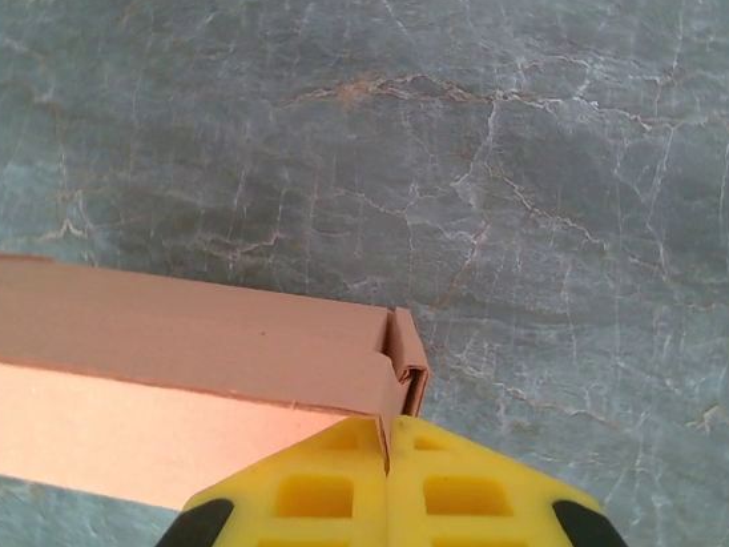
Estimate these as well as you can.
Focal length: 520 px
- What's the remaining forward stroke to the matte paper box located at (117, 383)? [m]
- Looks like 0.005 meters.
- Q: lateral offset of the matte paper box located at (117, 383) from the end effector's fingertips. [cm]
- Approximately 5.0 centimeters left.
